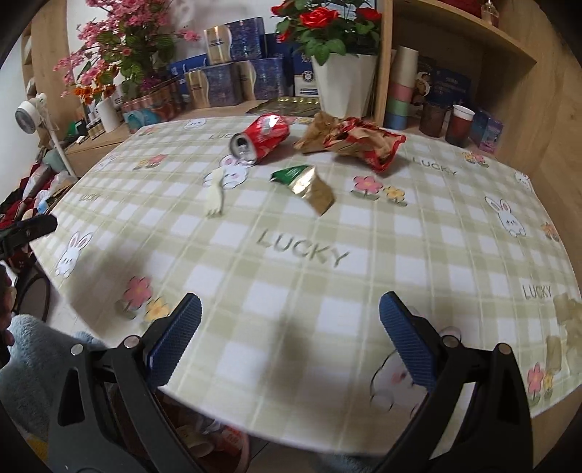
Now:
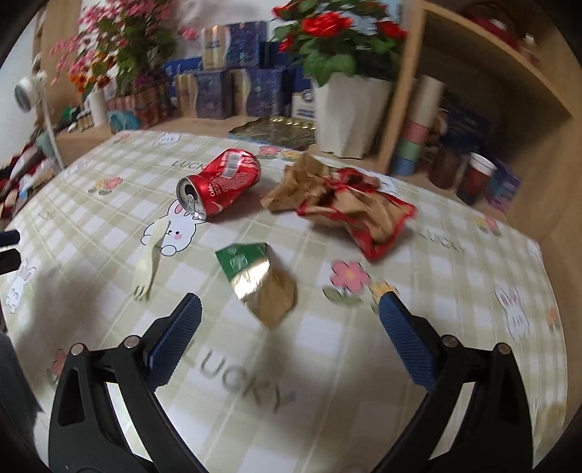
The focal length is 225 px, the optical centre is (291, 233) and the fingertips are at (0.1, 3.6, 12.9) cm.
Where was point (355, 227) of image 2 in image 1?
[365, 151]
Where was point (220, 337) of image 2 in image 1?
[287, 224]
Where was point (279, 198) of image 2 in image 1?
[307, 142]
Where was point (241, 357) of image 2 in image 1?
[305, 234]
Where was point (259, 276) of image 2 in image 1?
[309, 177]
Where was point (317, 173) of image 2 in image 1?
[332, 123]
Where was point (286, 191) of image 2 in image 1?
[312, 136]
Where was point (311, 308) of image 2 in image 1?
[346, 202]
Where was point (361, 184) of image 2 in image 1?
[364, 125]
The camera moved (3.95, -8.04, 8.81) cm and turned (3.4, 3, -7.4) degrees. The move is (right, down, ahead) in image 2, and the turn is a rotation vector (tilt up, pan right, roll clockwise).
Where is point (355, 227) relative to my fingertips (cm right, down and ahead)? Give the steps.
Match in image 1: (365, 151)
Lens distortion: too large to triangulate
Depth ≈ 21.4 cm
Right of the camera = (x - centre x) · depth / focal length = (355 - 291) · 21.4 / 225 = 6.1 cm
Down from the camera = (y - centre y) · depth / focal length = (227 - 233) · 21.4 / 225 = -0.6 cm
From the fingertips = (right, down, depth) - fingertips = (6.1, -0.6, 21.4) - (0.1, 3.6, 12.9) = (6.0, -4.2, 8.5) cm
Between the fingers? no
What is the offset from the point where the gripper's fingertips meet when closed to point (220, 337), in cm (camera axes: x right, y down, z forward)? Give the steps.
Match in image 1: (287, 224)
Lens distortion: too large to triangulate
Depth ≈ 16.2 cm
Right of the camera ≈ -5.7 cm
Down from the camera ≈ 8.5 cm
From the fingertips = (right, down, depth) - fingertips = (-5.7, 8.5, 16.2) - (0.1, 3.6, 12.9) = (-5.8, 4.9, 3.3) cm
Between the fingers? no
